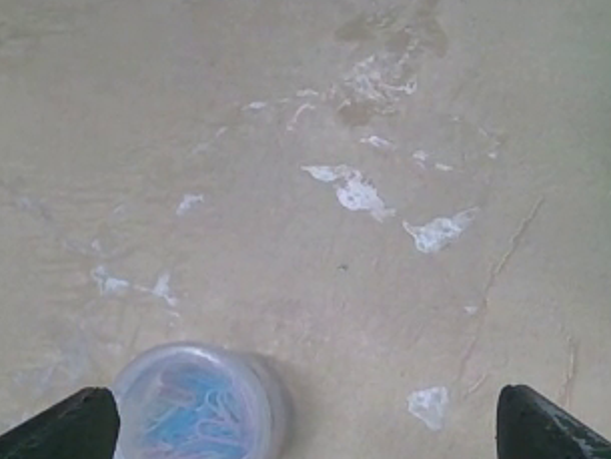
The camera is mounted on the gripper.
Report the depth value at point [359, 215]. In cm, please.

32.6cm

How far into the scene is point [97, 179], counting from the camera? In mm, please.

352mm

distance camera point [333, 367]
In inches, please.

12.4in

